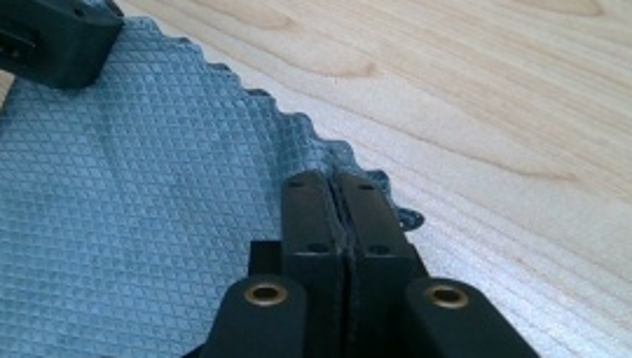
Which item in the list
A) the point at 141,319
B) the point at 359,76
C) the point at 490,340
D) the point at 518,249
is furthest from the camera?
the point at 359,76

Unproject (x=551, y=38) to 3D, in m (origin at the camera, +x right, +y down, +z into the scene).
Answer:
(0.074, -0.044, 0.167)

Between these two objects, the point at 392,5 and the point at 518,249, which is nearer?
the point at 518,249

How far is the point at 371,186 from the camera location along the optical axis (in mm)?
99

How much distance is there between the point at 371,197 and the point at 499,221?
57mm

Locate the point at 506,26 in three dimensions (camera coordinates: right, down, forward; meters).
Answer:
(0.061, -0.049, 0.169)

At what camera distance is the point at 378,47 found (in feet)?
0.547

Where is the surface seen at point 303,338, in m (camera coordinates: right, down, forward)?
(-0.002, 0.020, 0.062)

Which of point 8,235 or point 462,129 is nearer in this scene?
point 8,235

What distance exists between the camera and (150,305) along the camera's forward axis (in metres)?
0.114

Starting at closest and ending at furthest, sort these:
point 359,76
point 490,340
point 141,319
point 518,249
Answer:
point 490,340, point 141,319, point 518,249, point 359,76

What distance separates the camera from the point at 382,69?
16.2 cm

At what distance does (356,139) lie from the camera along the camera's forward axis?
151 mm

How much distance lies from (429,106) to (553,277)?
0.192ft

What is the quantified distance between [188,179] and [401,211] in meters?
0.056

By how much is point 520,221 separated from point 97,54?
11.5 cm

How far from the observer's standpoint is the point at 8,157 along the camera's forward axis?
0.419ft

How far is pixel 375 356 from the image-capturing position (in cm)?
7.9

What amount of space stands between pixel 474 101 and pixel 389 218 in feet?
0.267

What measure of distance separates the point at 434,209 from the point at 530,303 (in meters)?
0.033

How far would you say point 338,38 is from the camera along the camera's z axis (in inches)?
6.65

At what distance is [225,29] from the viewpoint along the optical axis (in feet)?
0.567

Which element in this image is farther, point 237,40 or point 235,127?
point 237,40
